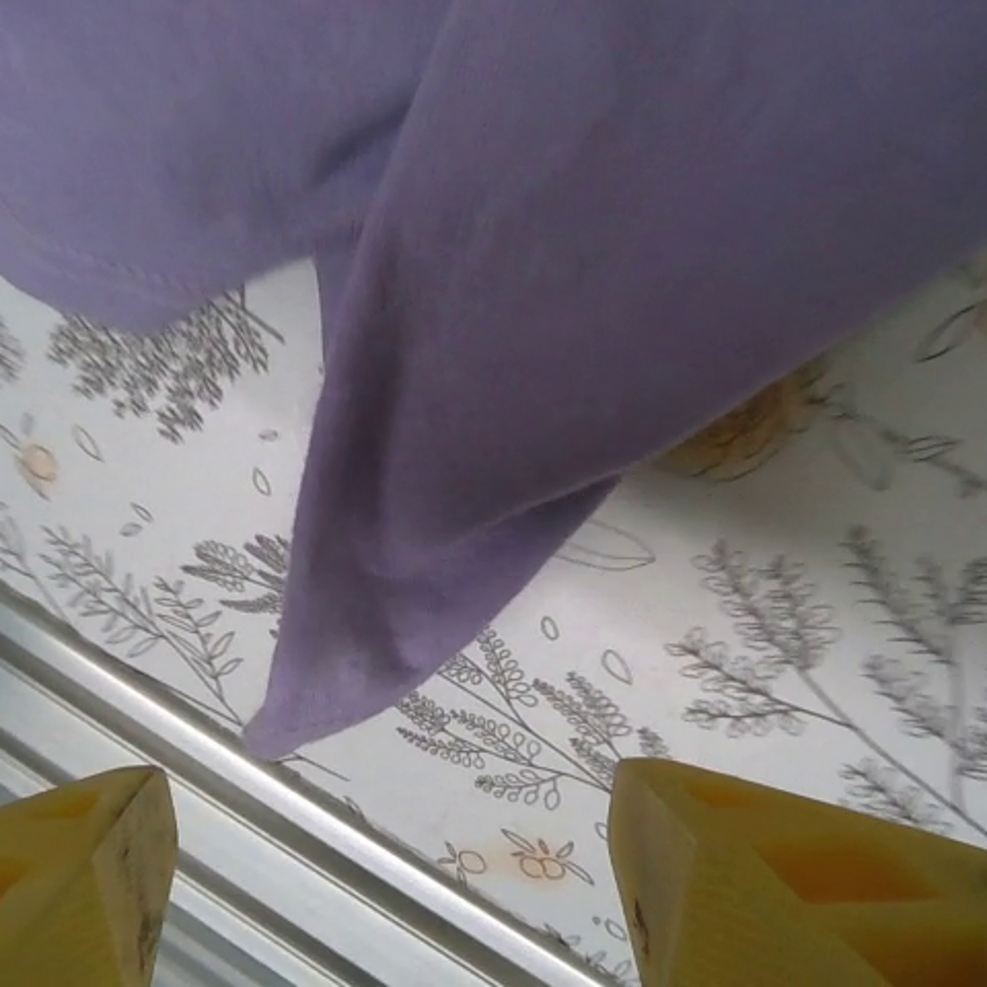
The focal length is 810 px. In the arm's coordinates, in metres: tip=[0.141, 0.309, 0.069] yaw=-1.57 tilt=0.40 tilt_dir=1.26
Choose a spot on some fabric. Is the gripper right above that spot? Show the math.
Fabric: at (589, 216)
Spot straight below the gripper: (497, 614)
Error right in the image ~ 0.013 m
Error up in the image ~ 0.064 m
Image right, in the arm's axes = (cos(yaw), sin(yaw)) = (cos(-1.57), sin(-1.57)) = (0.001, -1.000)
Image up, in the arm's axes = (-sin(yaw), cos(yaw)) = (1.000, 0.001)
Move = error right * image right + error up * image up = 0.013 * (0.001, -1.000) + 0.064 * (1.000, 0.001) = (0.064, -0.013) m
New position = tip + move = (0.141, 0.309) + (0.064, -0.013) = (0.205, 0.296) m
Length of the move = sqrt(0.064**2 + (-0.013)**2) = 0.065 m
Lined up (within 0.02 m)? 0.065 >= 0.02, so no
